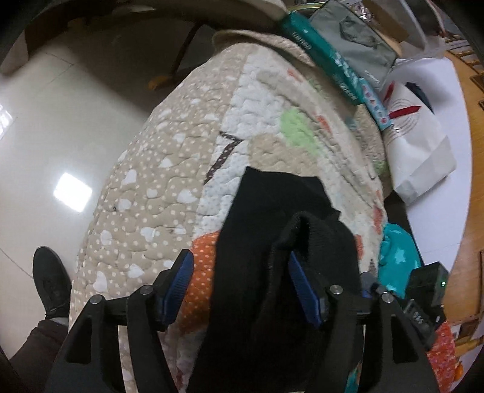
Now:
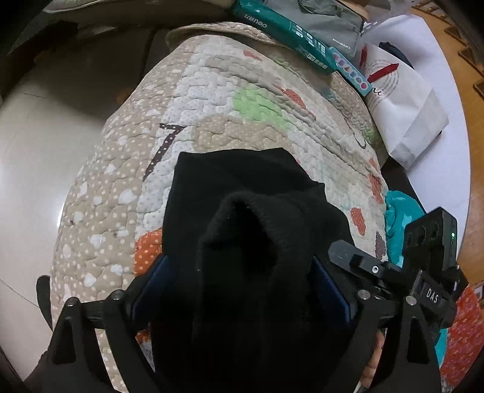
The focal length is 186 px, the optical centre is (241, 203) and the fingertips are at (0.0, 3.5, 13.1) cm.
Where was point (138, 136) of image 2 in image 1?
[197, 138]
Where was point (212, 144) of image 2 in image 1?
[264, 162]
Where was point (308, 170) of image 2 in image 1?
[329, 196]
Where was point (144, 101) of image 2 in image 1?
[200, 102]
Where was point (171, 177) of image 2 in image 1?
[230, 186]
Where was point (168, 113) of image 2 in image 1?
[226, 122]
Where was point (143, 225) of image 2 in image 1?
[201, 226]
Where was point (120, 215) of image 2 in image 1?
[178, 213]
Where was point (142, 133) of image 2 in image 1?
[202, 136]
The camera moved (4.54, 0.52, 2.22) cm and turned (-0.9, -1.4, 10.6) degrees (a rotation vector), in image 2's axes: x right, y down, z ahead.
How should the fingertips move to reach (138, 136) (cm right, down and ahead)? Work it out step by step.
Match in image 1: (197, 138)
Lens distortion: too large to triangulate
Estimated depth ≈ 14.2 cm
Right of the camera ≈ -9.3 cm
Down from the camera ≈ -6.1 cm
Offset = (right, down, depth) − fingertips = (-9.3, -6.1, 14.2) − (0.0, 3.5, 13.1) = (-9.3, -9.6, 1.1) cm
Would the fingertips close on that exact spot? no
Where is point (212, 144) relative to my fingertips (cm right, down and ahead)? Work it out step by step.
Match in image 1: (264, 162)
Lens distortion: small
Without the rotation = (264, 162) rotated by (0.9, 1.4, -10.6) degrees = (260, 155)
Shift in x = 260 − 212 = 48 px
Pixels from centre = 260 − 241 = 19 px
Depth = (focal length × move right − pixels from centre × move ahead) ÷ shift = (186 × 4.54 − 19 × 2.22) ÷ 48 = (844.44 − 42.18) ÷ 48 = 802.26 ÷ 48 = 16.7 cm
Right of the camera ≈ -2.7 cm
Down from the camera ≈ -5.5 cm
Offset = (right, down, depth) − fingertips = (-2.7, -5.5, 16.7) − (0.0, 3.5, 13.1) = (-2.7, -9.0, 3.6) cm
Would the fingertips close on that exact spot? no
